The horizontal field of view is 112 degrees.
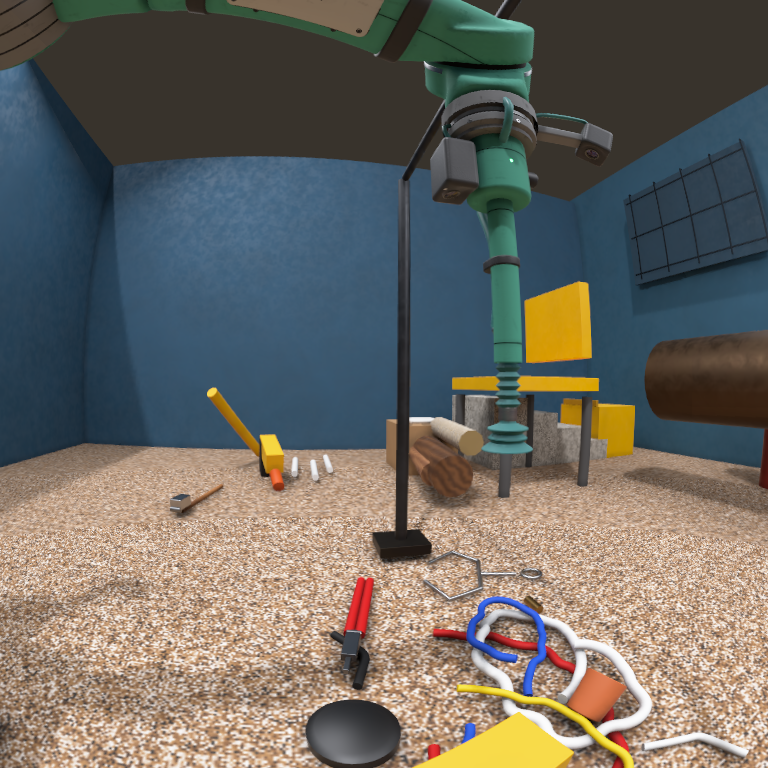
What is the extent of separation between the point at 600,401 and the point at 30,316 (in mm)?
4245

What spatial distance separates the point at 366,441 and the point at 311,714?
239.7 cm

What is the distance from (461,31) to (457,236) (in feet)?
9.741

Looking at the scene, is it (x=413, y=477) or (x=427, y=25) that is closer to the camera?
(x=427, y=25)

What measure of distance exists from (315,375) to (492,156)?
2576mm

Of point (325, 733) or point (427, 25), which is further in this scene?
point (325, 733)

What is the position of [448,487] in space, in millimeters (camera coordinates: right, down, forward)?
(238, 382, 1401)

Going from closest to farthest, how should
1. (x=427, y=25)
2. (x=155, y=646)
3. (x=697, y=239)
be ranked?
(x=427, y=25) → (x=155, y=646) → (x=697, y=239)

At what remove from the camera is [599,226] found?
292.9 centimetres

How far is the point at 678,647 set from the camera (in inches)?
17.62

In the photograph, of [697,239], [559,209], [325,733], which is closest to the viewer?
[325,733]

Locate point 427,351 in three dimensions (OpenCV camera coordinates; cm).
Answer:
(32.3, -24.1, 290.0)

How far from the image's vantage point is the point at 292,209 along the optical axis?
268.7 cm

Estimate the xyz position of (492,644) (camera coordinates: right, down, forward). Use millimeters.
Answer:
(195, 468, 580)

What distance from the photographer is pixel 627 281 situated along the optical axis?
2669mm

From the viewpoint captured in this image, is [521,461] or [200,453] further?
[200,453]

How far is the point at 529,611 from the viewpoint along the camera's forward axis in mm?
627

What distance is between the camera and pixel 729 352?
1.064 m

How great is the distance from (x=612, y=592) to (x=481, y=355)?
2.411 m

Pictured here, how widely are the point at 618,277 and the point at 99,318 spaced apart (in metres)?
4.106

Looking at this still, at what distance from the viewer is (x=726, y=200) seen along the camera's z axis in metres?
1.590

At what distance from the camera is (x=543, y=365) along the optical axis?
3.117 metres

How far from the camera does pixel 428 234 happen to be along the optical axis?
290.6cm
